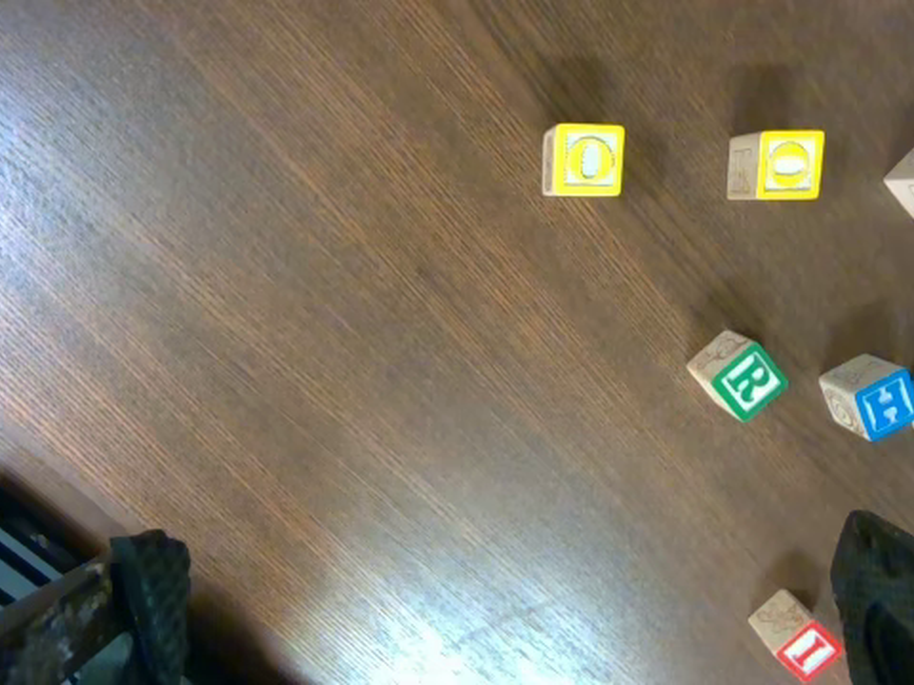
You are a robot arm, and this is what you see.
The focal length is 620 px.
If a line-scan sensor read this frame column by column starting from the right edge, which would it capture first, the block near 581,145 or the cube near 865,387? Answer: the cube
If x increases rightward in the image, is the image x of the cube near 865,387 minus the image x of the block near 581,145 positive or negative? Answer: positive
